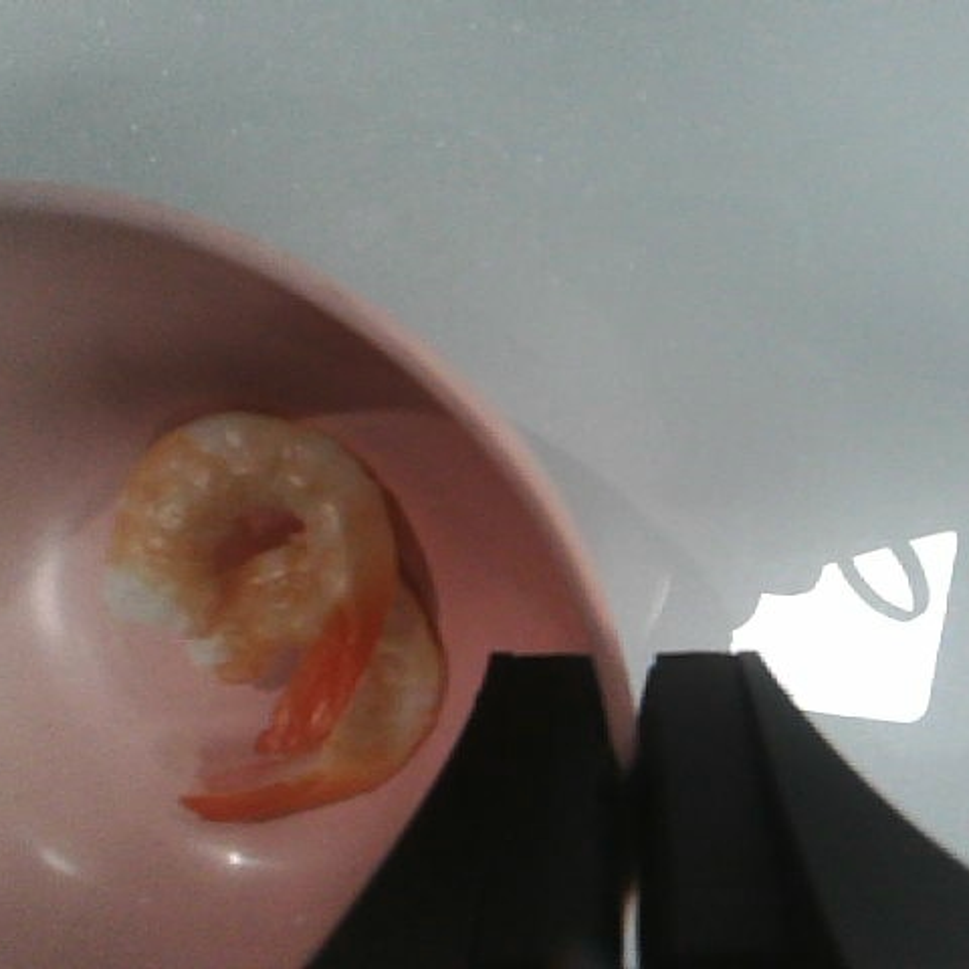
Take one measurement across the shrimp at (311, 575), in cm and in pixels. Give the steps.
True size: about 3.8 cm
Edge pixels: (204, 664), (388, 512)
Size in pixels = sqrt((388 - 204)^2 + (664 - 512)^2) = 239 px
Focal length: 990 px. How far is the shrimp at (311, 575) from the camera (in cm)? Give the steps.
Distance = focal length * true size / size in pixels = 990 * 3.8 / 239 = 15.7 cm
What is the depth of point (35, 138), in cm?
15.9
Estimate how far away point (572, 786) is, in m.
0.09
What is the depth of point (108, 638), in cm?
16.9
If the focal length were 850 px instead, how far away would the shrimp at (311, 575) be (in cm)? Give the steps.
Distance = focal length * true size / size in pixels = 850 * 3.8 / 239 = 13.5 cm
